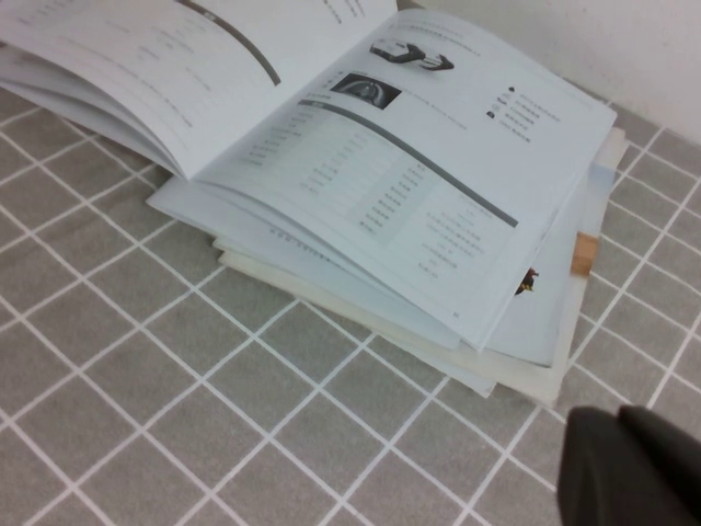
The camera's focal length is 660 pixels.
1. From where the camera is, is pixel (107, 172) the more distant one compared to pixel (29, 339)? (yes/no)
Yes
2. is the camera less than 30 inches away from pixel (689, 184)
(yes/no)
Yes
3. Which has the larger distance to the camera, pixel (604, 307) or pixel (433, 90)?
Pixel (433, 90)
4. If I'm looking through this camera, how far away is pixel (192, 262)? Give it in inches.
15.6 inches
